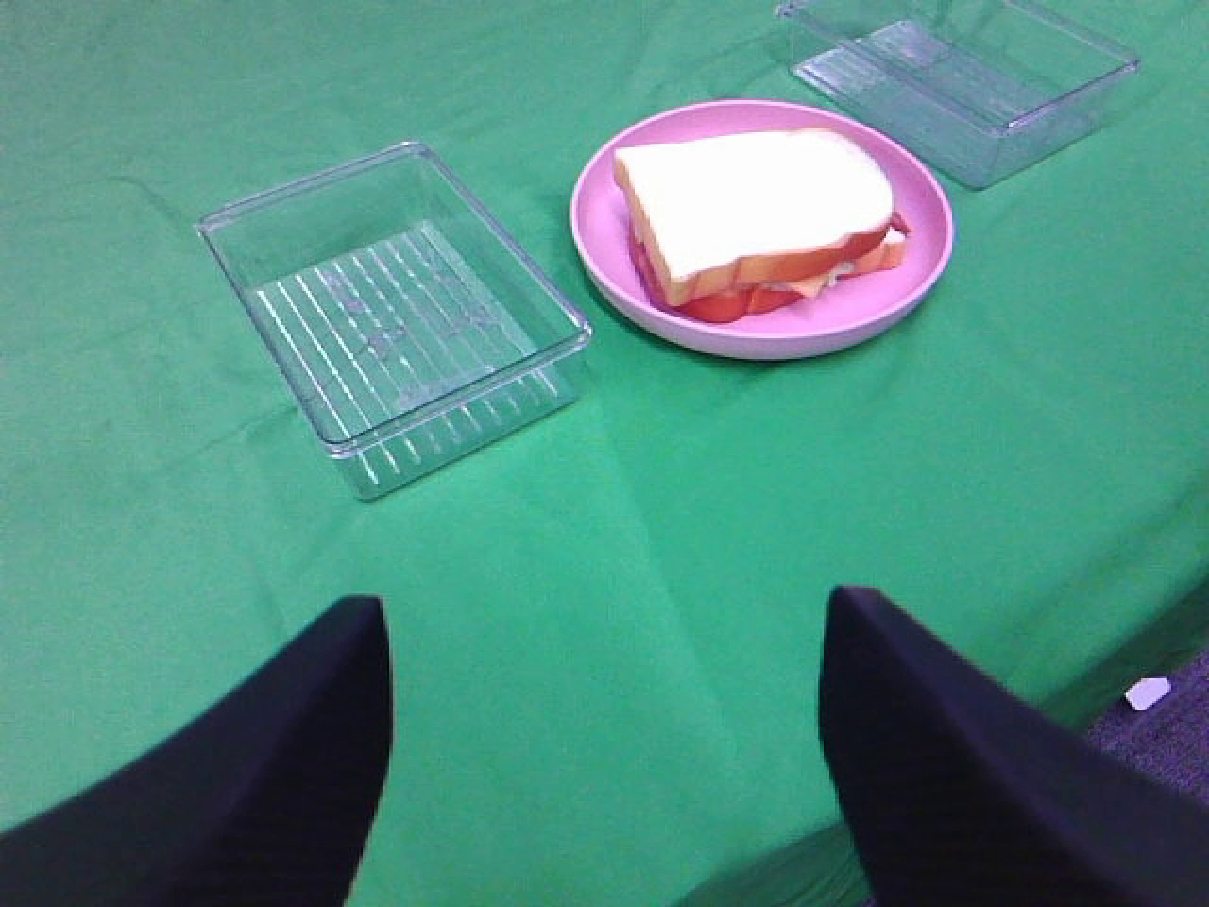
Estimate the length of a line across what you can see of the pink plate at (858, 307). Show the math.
Physical size ~ 20.7 cm
Edge pixels: (573, 229), (953, 229)
Size in the image = 953 - 573 = 380 px
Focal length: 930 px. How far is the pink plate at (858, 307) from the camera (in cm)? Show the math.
Depth = focal length * physical size / size in the image = 930 * 20.7 / 380 = 50.7 cm
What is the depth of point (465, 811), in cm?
34.5
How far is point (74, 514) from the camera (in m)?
0.432
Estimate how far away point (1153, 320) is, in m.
0.505
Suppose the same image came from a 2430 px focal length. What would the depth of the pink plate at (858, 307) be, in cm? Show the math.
Depth = focal length * physical size / size in the image = 2430 * 20.7 / 380 = 132.4 cm
